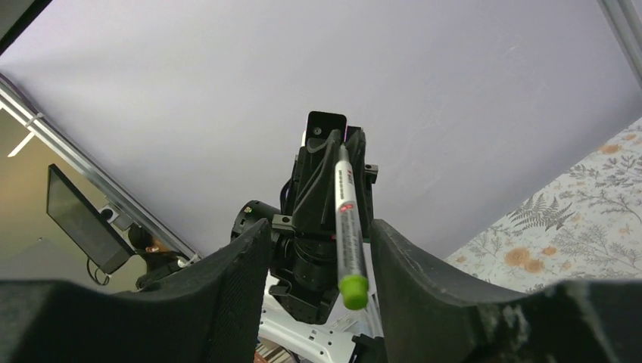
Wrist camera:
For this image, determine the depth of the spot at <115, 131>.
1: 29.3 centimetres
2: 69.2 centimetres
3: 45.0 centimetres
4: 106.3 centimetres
2
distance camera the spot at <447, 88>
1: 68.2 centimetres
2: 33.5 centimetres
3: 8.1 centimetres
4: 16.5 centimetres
1
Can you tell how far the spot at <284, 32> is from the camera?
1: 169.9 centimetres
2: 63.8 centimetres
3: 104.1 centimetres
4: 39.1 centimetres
2
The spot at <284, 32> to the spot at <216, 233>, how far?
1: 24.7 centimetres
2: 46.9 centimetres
2
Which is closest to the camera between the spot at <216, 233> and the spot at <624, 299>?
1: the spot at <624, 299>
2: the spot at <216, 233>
1
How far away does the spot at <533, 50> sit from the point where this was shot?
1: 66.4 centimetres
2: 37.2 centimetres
1
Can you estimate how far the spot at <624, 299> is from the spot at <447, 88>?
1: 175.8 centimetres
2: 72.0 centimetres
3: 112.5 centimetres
2
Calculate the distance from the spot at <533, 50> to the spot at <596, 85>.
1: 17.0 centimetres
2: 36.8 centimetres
1
